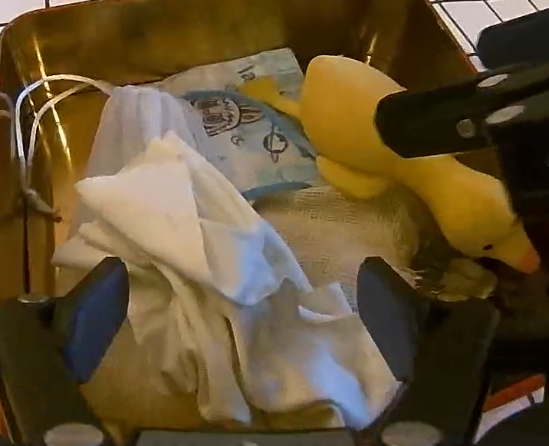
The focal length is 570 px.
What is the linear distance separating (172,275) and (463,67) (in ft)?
0.460

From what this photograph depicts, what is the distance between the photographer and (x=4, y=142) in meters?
0.192

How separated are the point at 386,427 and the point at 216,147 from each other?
0.569 ft

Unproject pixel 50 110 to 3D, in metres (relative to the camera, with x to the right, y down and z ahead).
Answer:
(-0.099, -0.048, 0.238)

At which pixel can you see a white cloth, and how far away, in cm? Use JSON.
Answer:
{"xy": [203, 242], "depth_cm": 15.2}

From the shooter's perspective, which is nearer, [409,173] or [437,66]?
[409,173]

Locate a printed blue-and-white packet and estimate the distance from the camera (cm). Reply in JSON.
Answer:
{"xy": [241, 127], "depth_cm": 23.6}

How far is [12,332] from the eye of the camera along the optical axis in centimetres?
8.7

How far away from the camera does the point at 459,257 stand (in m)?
0.206

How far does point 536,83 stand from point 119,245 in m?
0.122

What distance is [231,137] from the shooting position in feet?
0.760

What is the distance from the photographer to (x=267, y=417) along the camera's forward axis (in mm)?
152

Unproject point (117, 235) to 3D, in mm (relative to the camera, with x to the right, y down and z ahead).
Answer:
(-46, 4, 167)

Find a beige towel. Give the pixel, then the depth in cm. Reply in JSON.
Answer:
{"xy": [341, 226], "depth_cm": 20.7}

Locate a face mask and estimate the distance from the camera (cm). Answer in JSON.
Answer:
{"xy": [134, 119], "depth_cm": 20.3}

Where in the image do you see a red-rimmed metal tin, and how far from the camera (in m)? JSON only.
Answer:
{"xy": [188, 4], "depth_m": 0.225}

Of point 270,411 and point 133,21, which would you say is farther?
point 133,21

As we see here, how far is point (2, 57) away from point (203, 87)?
0.303 ft

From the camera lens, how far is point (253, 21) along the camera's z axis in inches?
9.68

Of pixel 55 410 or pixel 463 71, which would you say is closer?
pixel 55 410

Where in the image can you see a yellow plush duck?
(402,157)

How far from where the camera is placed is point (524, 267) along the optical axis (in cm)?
19.1

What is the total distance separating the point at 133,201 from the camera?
0.166 m
